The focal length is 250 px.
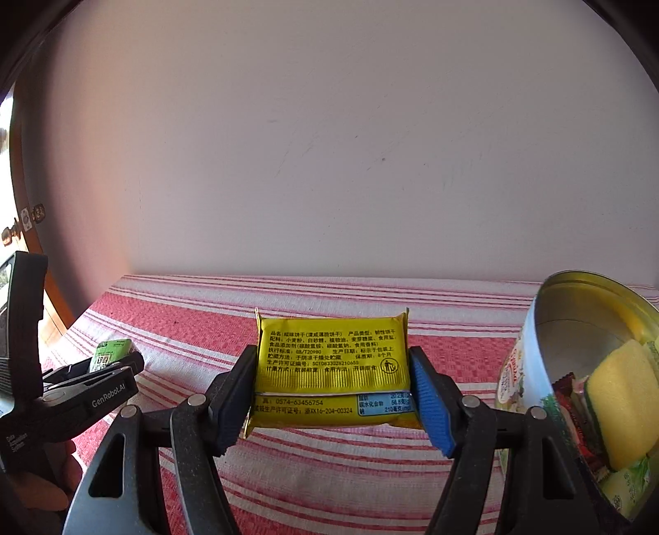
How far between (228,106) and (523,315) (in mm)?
458

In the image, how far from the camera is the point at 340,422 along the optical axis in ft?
0.28

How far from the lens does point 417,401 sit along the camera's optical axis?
89mm

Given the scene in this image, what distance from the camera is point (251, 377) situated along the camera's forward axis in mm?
92

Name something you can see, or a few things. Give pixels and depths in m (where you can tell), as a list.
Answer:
- striped cloth (330, 473): 0.136 m
- cookie tin (531, 371)
- yellow sponge (622, 399)
- plain pale wall (330, 165): 0.275 m
- yellow biscuit packet (332, 366): 0.097 m

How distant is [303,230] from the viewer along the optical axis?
327 mm

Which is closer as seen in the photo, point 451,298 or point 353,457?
point 353,457

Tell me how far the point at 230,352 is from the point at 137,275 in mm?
354

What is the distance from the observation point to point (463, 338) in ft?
0.76

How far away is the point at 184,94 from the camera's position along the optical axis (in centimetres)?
24.1

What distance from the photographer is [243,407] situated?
3.18 inches

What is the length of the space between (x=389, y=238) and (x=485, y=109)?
205 mm

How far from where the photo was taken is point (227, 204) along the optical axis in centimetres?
32.7

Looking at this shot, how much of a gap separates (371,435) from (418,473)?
0.05 m

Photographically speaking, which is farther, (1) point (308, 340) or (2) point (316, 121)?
(2) point (316, 121)

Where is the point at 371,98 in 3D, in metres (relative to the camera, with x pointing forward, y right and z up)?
(0.222, 0.043, 0.202)

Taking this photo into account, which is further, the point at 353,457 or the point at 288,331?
the point at 353,457

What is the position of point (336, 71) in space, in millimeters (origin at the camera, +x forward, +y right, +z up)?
(209, 5, 236)
